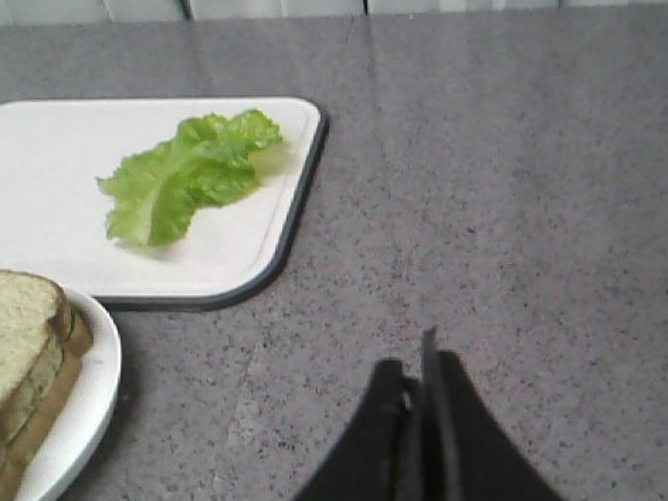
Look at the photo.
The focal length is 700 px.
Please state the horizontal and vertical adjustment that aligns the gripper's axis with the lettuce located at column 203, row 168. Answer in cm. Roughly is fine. 15 cm to the left, then 7 cm down.
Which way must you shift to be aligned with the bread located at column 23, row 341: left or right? Left.
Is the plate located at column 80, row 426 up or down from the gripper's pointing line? Down.
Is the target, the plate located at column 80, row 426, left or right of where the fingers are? Left.
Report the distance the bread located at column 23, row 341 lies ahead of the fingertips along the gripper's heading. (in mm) ~213 mm.
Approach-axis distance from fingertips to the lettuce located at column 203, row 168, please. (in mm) ~376 mm.
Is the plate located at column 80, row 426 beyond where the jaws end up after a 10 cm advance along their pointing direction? Yes.
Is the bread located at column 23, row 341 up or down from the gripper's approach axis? Down.
